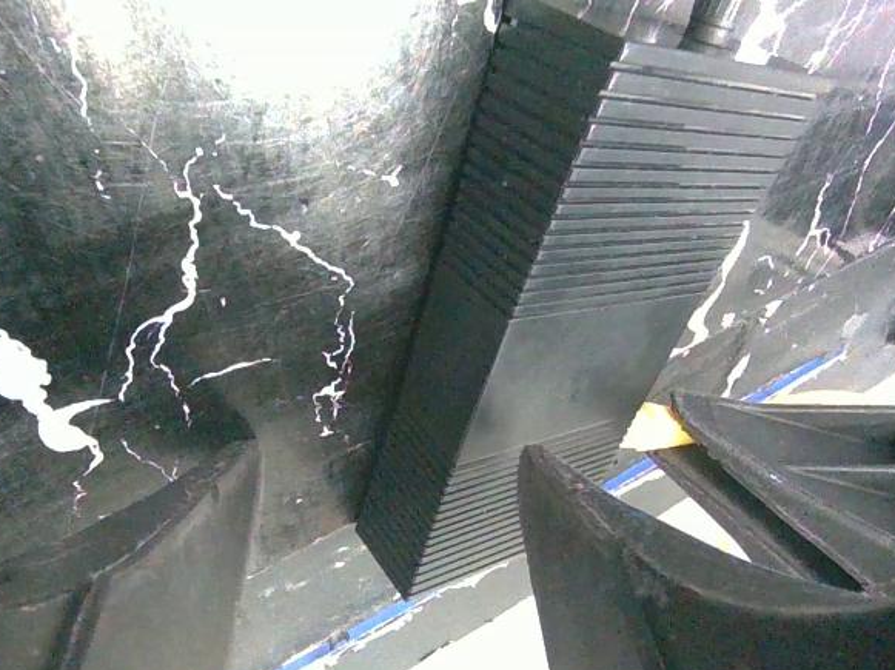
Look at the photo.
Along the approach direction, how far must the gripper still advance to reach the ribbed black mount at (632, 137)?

0.023 metres

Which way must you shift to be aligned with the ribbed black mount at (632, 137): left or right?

Right

